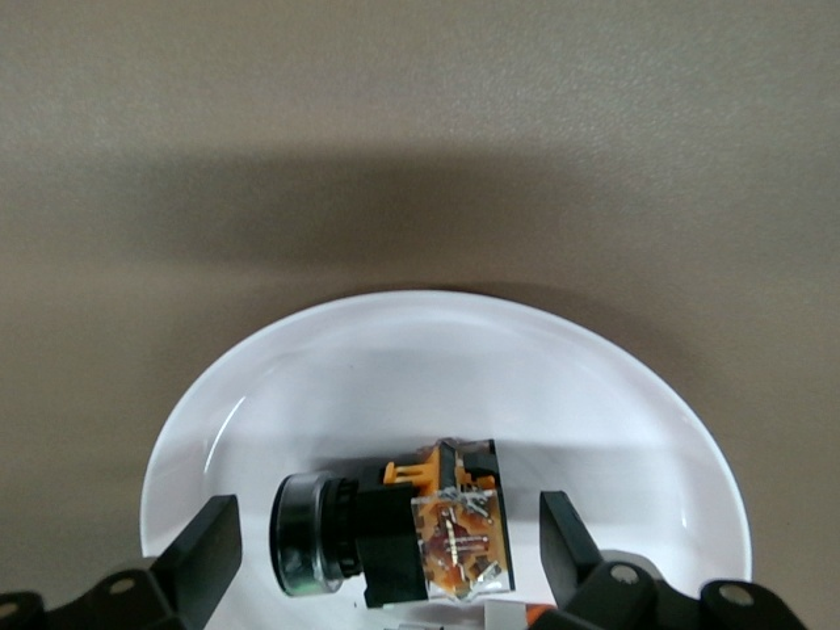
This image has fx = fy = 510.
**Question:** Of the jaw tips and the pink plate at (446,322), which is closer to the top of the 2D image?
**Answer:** The pink plate at (446,322)

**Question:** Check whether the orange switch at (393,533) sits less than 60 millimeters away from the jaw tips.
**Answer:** Yes

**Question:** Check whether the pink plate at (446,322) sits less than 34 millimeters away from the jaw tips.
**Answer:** No

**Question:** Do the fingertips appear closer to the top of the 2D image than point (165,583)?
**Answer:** Yes

